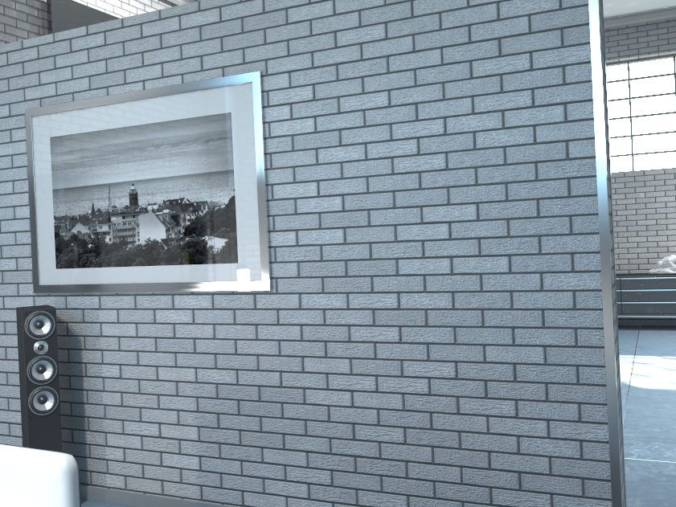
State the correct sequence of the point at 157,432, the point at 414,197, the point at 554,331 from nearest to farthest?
the point at 554,331 < the point at 414,197 < the point at 157,432

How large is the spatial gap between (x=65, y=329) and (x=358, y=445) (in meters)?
1.75

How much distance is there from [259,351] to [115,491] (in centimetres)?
117

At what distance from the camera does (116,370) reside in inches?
145

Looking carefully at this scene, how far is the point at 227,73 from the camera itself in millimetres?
3344

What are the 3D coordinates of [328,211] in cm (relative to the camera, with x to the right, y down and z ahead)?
(-4, -19, 316)

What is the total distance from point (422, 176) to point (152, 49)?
1.55 metres

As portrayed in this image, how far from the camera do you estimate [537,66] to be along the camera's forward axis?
2772 millimetres

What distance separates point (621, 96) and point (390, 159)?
7.66 m

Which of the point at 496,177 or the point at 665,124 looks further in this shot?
the point at 665,124

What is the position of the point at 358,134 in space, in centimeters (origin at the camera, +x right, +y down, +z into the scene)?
(9, -52, 309)

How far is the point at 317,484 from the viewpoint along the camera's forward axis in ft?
10.6

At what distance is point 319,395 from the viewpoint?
3.21 meters

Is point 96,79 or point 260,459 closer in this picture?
point 260,459

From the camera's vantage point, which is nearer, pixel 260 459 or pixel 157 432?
pixel 260 459

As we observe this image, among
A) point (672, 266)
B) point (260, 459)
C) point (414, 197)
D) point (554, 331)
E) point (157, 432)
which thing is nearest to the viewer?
point (554, 331)

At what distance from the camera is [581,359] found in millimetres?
2753

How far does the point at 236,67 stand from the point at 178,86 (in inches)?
13.0

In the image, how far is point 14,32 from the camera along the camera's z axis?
225 inches

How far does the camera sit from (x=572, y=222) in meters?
2.75

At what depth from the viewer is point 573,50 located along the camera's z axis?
8.91ft

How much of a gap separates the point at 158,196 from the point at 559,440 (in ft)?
7.02

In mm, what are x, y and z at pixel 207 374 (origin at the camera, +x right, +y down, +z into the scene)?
(-632, 588, 3456)
